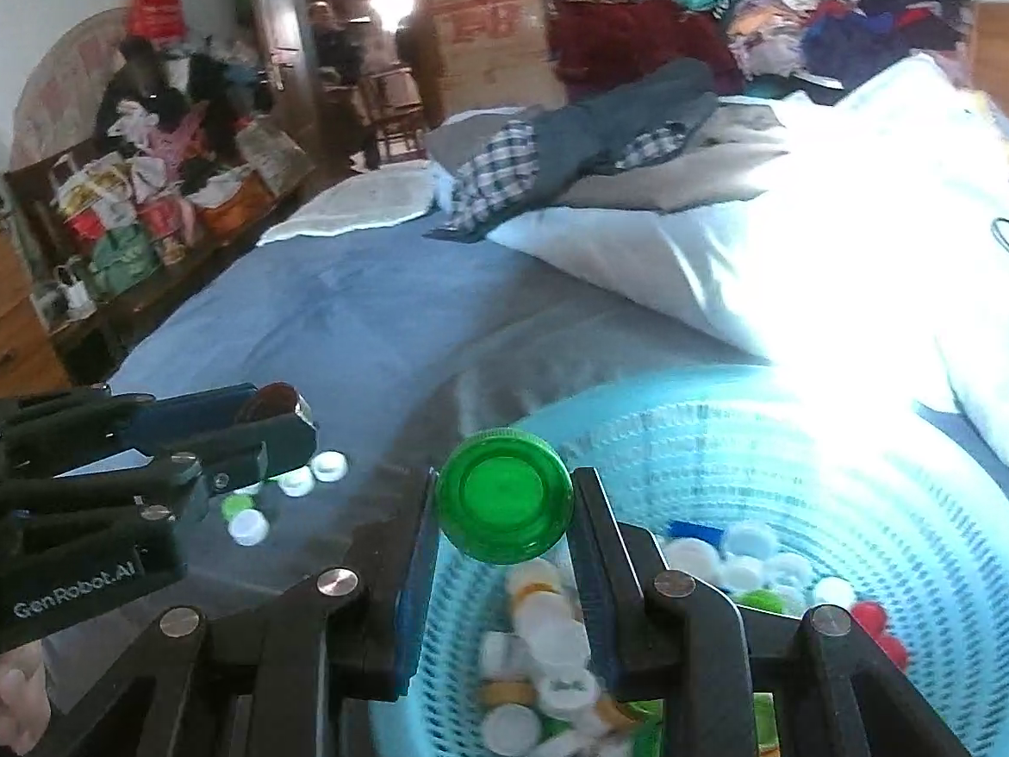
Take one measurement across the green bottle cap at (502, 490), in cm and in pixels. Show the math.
True size ≈ 3.0 cm
Endpoints: (497, 428), (510, 565)
Size in the image = √((510 - 497)² + (565 - 428)²) = 138 px
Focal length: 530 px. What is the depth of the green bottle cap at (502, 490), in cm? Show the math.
Distance from the camera = focal length · true size / size in the image = 530 · 3.0 / 138 = 11.5 cm
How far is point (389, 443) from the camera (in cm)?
48.5
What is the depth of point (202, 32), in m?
1.765
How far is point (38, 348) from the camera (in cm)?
95.5
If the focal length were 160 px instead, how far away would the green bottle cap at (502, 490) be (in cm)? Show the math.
Distance from the camera = focal length · true size / size in the image = 160 · 3.0 / 138 = 3.5 cm
